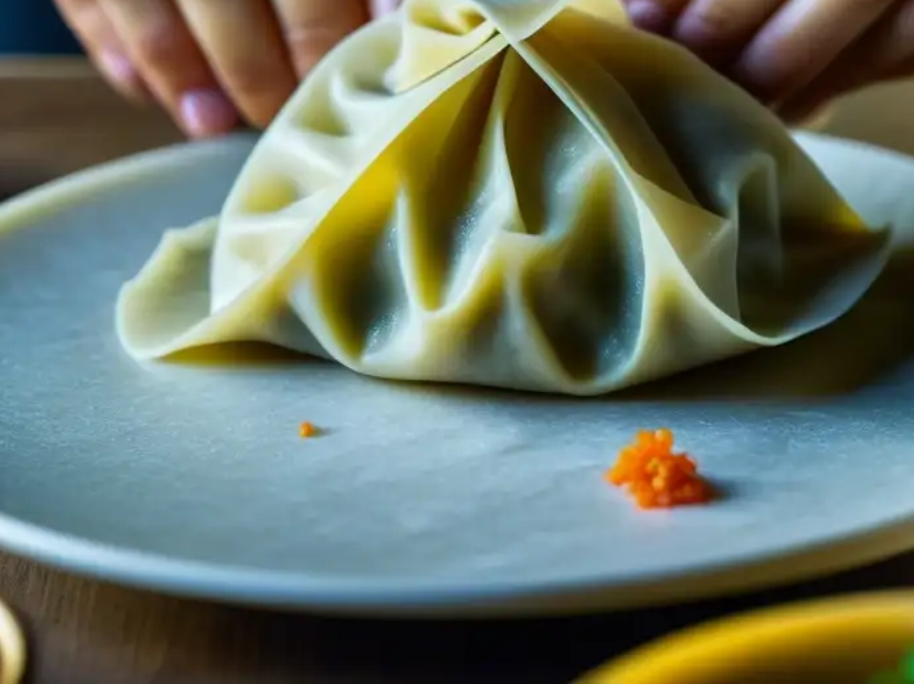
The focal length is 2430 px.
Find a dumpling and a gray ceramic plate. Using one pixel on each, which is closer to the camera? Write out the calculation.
Dumpling: at (510, 211), depth ≈ 45.0 cm
Gray ceramic plate: at (473, 466), depth ≈ 40.3 cm
Depths: 40.3 < 45.0
Closer: gray ceramic plate
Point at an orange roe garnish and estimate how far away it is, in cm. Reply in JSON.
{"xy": [659, 472], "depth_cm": 38.9}
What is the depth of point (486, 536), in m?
0.379
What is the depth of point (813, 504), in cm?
38.4
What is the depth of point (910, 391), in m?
0.424
